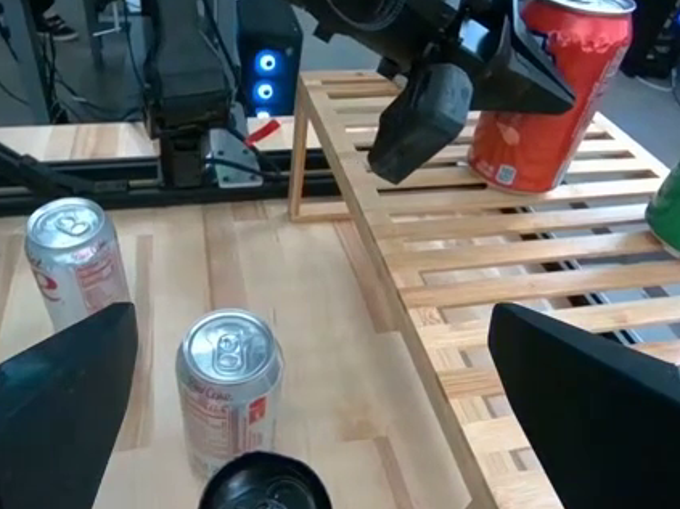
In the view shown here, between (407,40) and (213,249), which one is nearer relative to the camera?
(407,40)

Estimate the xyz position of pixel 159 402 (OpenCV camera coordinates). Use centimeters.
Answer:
(-14.2, 11.6, 40.0)

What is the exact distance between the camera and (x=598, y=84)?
32.3cm

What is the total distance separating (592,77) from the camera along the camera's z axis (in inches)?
12.52

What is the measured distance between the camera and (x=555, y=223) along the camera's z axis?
0.356m

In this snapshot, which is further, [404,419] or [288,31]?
[288,31]

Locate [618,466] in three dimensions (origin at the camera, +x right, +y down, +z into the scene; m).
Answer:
(0.039, 0.030, 0.080)

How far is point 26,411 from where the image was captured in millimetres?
63

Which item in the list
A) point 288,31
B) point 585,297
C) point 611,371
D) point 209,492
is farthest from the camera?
point 288,31

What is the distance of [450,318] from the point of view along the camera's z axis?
0.984 ft

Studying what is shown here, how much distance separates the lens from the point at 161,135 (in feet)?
1.743

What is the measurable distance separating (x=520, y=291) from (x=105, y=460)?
258mm

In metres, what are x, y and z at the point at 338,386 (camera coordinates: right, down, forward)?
(-0.003, 0.108, 0.437)

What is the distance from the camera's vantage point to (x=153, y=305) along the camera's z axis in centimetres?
46.7

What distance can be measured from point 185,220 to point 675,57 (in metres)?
3.480

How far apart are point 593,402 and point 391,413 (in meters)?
0.357

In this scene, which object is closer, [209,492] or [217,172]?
[209,492]

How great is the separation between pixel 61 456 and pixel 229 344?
0.770ft

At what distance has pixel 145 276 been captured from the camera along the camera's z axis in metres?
0.492

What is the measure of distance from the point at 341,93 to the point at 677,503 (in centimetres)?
42.3

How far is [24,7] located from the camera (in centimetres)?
129.7

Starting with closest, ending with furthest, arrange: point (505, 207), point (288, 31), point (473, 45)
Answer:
point (473, 45)
point (505, 207)
point (288, 31)

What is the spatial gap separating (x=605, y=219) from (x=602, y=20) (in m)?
0.128
